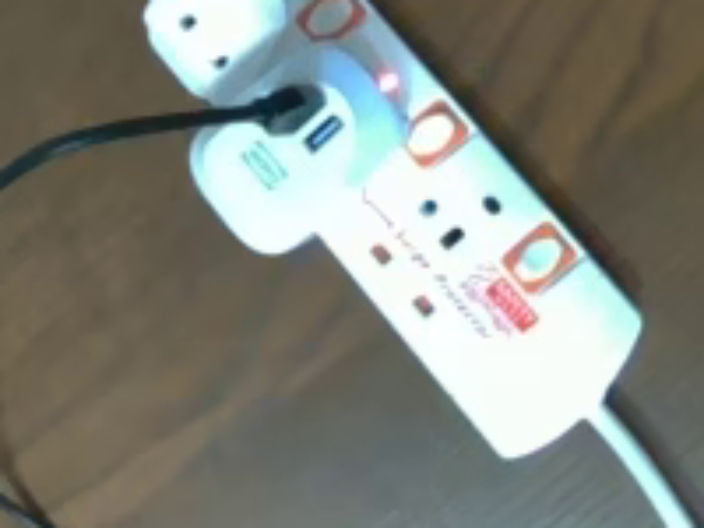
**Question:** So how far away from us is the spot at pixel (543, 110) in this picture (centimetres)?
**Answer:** Approximately 40.8 cm

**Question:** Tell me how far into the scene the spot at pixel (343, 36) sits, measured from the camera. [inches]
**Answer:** Approximately 15.4 in

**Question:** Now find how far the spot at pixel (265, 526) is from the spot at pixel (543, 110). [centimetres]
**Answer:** Approximately 18.5 cm

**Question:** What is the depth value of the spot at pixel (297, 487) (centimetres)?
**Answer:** Approximately 43.6 cm

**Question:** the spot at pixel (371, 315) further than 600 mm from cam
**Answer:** No

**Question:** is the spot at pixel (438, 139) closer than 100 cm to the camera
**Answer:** Yes

